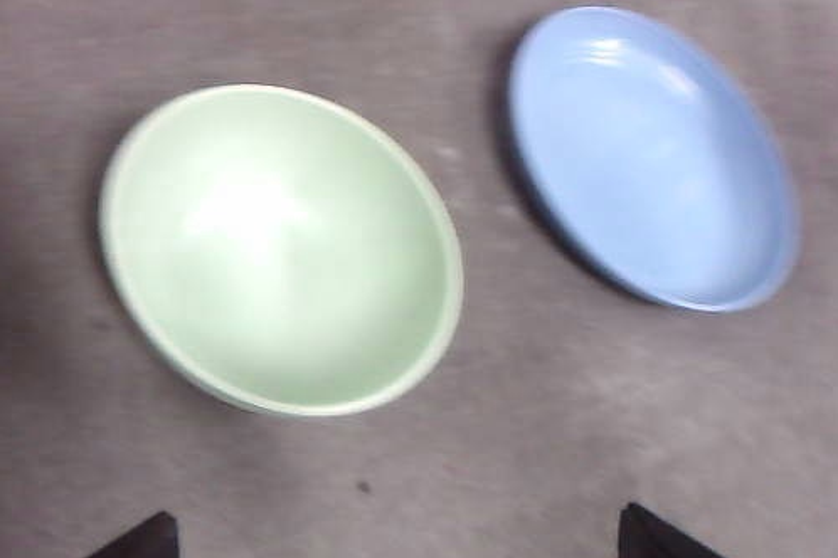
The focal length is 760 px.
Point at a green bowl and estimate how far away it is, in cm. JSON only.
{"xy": [281, 249], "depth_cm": 33.8}
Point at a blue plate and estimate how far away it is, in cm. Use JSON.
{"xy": [652, 162], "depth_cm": 47.4}
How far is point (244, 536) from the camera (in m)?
0.299
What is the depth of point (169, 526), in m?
0.120
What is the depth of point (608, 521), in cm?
37.3
